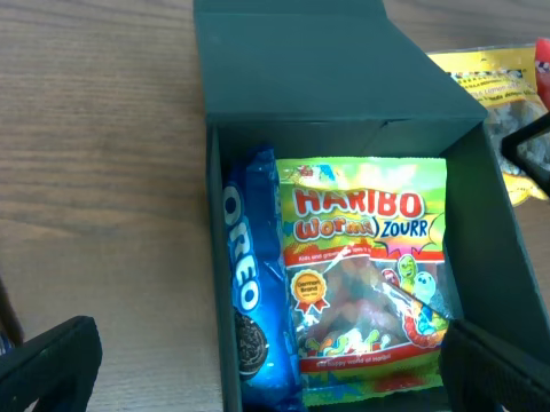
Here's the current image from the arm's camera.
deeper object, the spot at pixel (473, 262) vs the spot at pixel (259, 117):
spot at pixel (473, 262)
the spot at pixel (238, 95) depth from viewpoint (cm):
25.0
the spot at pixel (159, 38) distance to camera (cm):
33.6
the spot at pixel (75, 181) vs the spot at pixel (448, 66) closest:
spot at pixel (75, 181)
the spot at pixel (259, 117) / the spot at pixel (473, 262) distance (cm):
19.4
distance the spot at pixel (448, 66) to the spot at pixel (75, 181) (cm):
35.4
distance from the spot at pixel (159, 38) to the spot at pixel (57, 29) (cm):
8.7
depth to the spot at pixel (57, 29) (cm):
32.0
